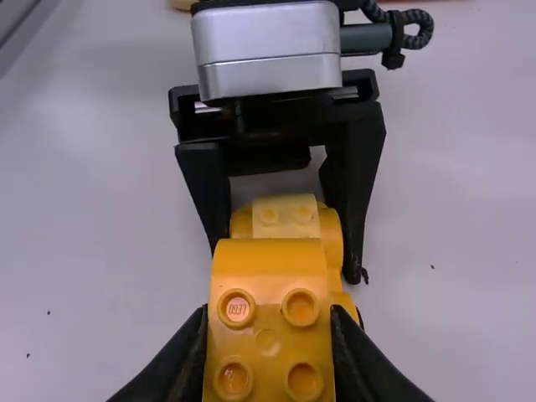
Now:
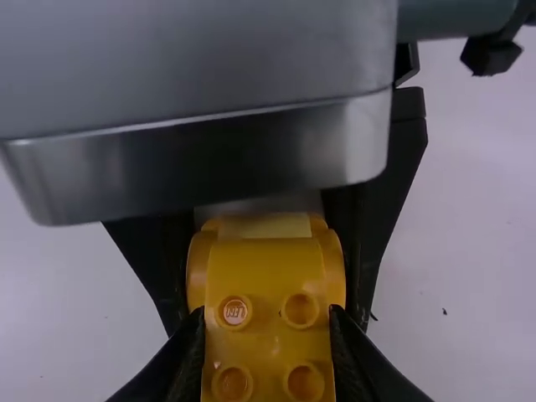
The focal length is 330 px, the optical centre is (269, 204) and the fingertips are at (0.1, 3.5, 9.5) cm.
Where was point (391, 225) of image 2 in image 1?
[370, 188]
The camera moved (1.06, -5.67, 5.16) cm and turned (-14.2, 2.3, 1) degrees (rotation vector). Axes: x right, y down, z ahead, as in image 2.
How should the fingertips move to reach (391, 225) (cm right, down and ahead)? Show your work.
Same point in image 1: (370, 188)
Lens distortion: small
Without the rotation = (370, 188) rotated by (14.2, -2.3, -1) degrees = (359, 102)
Parallax in y = 102 − 225 = -123 px
Pixels from centre = 102 − 204 = -102 px
Depth = (focal length × move down − pixels from centre × move ahead) ÷ parallax = (330 × (-5.67) − (-102) × 5.16) ÷ (-123) = (-1871.1 − (-526.32)) ÷ (-123) = -1344.78 ÷ (-123) = 10.9 cm
Right of the camera = (x − centre x) × depth ÷ focal length = (391 − 269) × 10.9 ÷ 330 = 4.0 cm
Down from the camera = (y − centre y) × depth ÷ focal length = (225 − 204) × 10.9 ÷ 330 = 0.7 cm
Offset = (right, down, depth) − fingertips = (4.0, 0.7, 10.9) − (0.1, 3.5, 9.5) = (3.9, -2.8, 1.4) cm
Between the fingers? no
